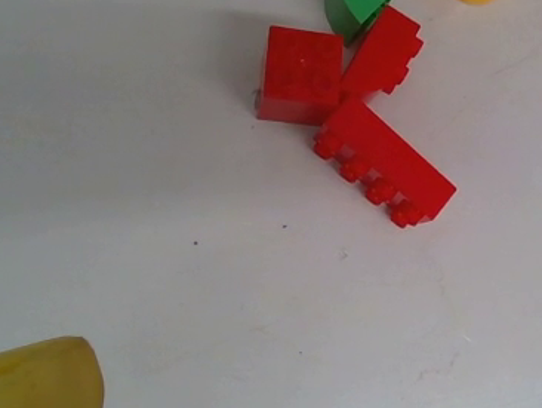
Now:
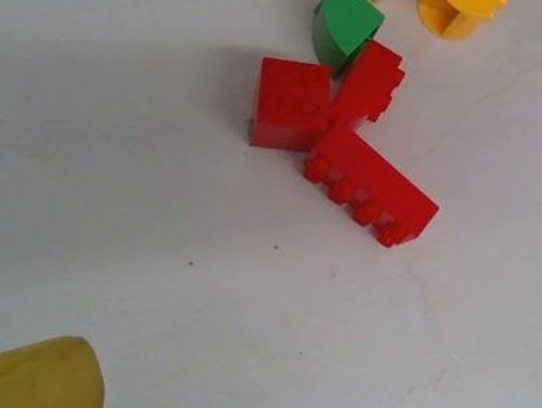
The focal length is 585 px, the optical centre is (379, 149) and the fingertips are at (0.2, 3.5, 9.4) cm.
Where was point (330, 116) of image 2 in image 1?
[342, 90]
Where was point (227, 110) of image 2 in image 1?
[233, 80]
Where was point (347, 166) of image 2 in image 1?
[359, 144]
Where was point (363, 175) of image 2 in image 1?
[376, 153]
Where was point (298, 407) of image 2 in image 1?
[305, 390]
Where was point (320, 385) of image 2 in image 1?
[328, 368]
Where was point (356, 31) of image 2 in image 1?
out of view
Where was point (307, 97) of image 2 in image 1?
[317, 69]
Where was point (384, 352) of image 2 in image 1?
[395, 335]
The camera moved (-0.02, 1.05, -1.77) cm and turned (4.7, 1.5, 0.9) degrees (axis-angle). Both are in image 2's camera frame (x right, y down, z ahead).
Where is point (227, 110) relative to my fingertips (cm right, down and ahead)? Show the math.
Same point in image 1: (233, 80)
Lens distortion: small
Without the rotation = (233, 80) rotated by (-4.7, -1.5, -0.9) degrees = (217, 130)
Parallax in y = 130 − 110 = 20 px
Pixels from centre = 130 − 149 = -19 px
Depth = (focal length × move down − pixels from centre × move ahead) / parallax = (585 × 1.05 − (-19) × (-1.77)) / 20 = (614.25 − 33.63) / 20 = 580.62 / 20 = 29.0 cm
Right of the camera = (x − centre x) × depth / focal length = (227 − 379) × 29.0 / 585 = -7.5 cm
Down from the camera = (y − centre y) × depth / focal length = (110 − 149) × 29.0 / 585 = -1.9 cm
From the fingertips = (right, down, depth) − fingertips = (-7.5, -1.9, 29.0) − (0.2, 3.5, 9.4) = (-7.7, -5.4, 19.6) cm
Between the fingers? no
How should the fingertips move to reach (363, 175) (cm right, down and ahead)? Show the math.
Same point in image 1: (376, 153)
Lens distortion: small
Without the rotation = (376, 153) rotated by (-4.7, -1.5, -0.9) degrees = (361, 201)
Parallax in y = 201 − 175 = 26 px
Pixels from centre = 201 − 149 = 52 px
Depth = (focal length × move down − pixels from centre × move ahead) / parallax = (585 × 1.05 − 52 × (-1.77)) / 26 = (614.25 − (-92.04)) / 26 = 706.29 / 26 = 27.2 cm
Right of the camera = (x − centre x) × depth / focal length = (363 − 379) × 27.2 / 585 = -0.7 cm
Down from the camera = (y − centre y) × depth / focal length = (175 − 149) × 27.2 / 585 = 1.2 cm
From the fingertips = (right, down, depth) − fingertips = (-0.7, 1.2, 27.2) − (0.2, 3.5, 9.4) = (-0.9, -2.3, 17.8) cm
Between the fingers? no
